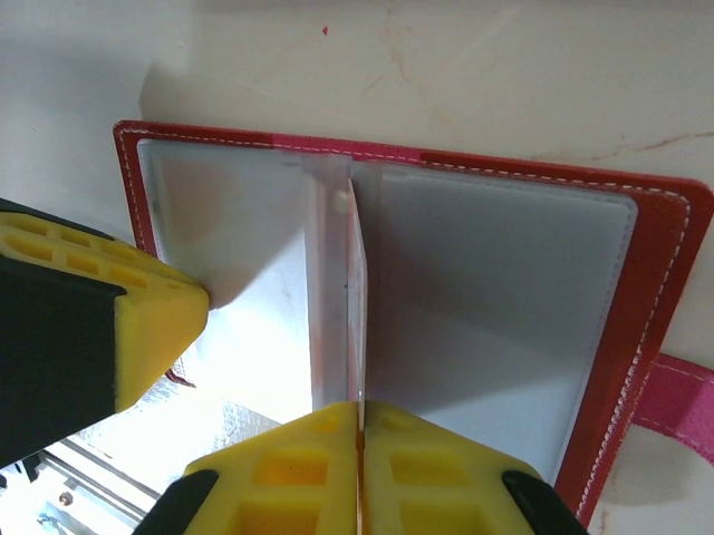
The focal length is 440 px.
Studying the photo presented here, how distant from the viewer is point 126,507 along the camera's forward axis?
0.890 ft

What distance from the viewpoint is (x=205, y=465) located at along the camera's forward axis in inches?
2.56

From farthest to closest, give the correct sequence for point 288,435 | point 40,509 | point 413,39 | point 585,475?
point 40,509 → point 585,475 → point 413,39 → point 288,435

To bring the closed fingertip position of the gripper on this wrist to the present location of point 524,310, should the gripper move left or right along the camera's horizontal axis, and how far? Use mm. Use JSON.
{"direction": "right", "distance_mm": 41}

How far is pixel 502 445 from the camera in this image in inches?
5.00

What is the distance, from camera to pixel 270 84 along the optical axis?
11.5 cm

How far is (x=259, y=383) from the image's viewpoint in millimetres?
164

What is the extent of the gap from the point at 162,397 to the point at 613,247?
193mm

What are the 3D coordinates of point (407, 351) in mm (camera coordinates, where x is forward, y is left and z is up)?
(128, -15, -25)

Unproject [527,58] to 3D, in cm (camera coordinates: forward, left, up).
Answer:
(8.8, -3.5, 4.2)

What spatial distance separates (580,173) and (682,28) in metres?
0.029

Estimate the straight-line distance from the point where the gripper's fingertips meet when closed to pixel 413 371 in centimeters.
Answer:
4.0

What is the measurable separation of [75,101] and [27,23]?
2.7cm

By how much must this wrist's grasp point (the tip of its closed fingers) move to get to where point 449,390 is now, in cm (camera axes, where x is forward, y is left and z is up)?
(3.4, -2.6, -0.2)

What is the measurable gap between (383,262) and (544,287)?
0.136 feet

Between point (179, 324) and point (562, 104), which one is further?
point (179, 324)

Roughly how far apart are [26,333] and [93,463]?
220 millimetres

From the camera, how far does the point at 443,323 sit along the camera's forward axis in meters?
0.120

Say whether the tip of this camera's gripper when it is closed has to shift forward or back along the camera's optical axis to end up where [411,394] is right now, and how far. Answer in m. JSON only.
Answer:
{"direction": "forward", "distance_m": 0.039}

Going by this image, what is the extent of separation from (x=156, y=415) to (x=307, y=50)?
185 mm

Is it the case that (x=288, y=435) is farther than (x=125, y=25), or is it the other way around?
(x=125, y=25)

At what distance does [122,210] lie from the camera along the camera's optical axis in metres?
0.161

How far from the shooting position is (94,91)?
14.3 cm

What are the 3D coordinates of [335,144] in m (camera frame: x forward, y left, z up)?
(0.113, 0.005, 0.032)

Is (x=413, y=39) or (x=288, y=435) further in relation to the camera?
(x=413, y=39)

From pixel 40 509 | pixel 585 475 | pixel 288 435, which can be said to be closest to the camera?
pixel 288 435

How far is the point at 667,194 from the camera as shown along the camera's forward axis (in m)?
0.086
